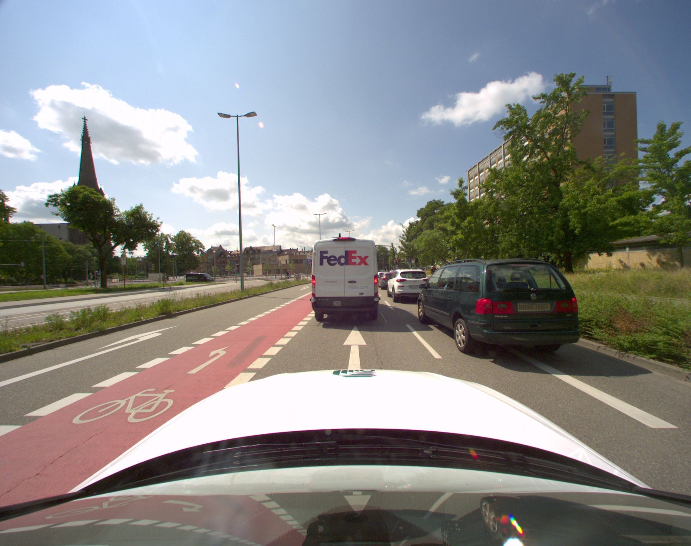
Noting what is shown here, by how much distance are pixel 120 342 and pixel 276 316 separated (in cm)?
418

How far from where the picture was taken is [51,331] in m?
6.08

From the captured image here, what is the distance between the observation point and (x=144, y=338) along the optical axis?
614 centimetres

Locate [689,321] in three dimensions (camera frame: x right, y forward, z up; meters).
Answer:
(5.00, 3.81, -0.73)

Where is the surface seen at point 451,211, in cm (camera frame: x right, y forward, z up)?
(489, 1254, 290)

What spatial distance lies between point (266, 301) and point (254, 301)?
76cm

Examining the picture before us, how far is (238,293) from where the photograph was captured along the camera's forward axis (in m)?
16.5

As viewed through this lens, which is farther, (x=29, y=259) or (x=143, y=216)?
(x=29, y=259)

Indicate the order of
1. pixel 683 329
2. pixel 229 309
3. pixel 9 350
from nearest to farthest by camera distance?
pixel 683 329 < pixel 9 350 < pixel 229 309

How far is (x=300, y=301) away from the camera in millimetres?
13703

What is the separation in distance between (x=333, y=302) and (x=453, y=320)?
3305mm

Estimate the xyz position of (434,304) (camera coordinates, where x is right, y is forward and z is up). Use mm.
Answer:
(2071, 6376, -805)

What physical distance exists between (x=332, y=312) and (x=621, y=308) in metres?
6.71

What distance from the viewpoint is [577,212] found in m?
16.3

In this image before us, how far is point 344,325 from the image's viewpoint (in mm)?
7359

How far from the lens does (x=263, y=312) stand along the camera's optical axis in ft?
32.8

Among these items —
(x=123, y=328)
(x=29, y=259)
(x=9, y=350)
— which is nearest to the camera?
(x=9, y=350)

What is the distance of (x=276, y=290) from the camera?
21.2m

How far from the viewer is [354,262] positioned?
7443 mm

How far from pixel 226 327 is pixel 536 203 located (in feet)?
79.2

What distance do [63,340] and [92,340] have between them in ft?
1.54

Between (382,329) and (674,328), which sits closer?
(674,328)

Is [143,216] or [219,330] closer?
[219,330]
